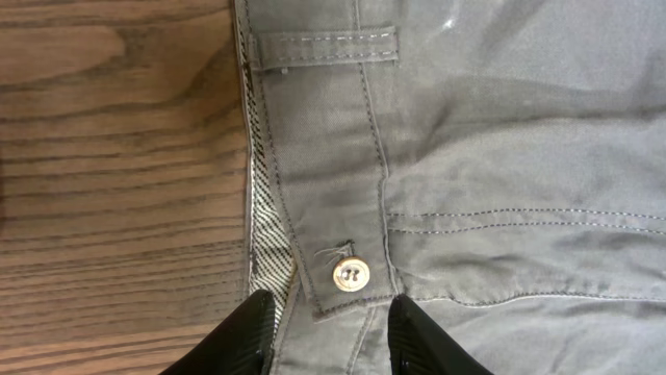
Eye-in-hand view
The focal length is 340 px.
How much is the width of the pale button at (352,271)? My estimate is 1.6 centimeters.
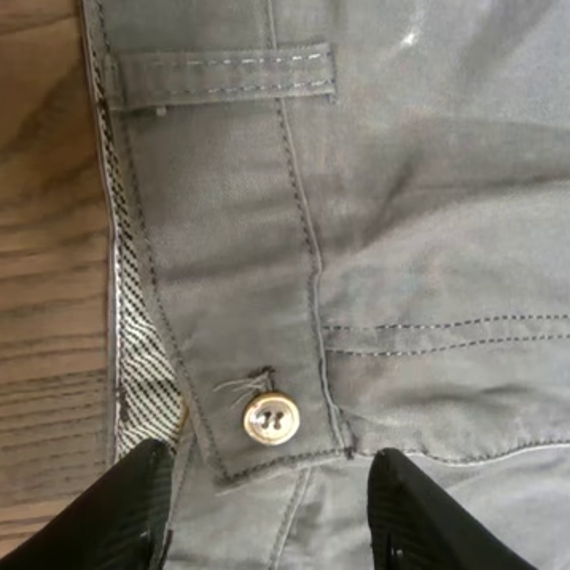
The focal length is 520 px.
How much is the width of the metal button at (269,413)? My estimate is 1.6 centimeters.
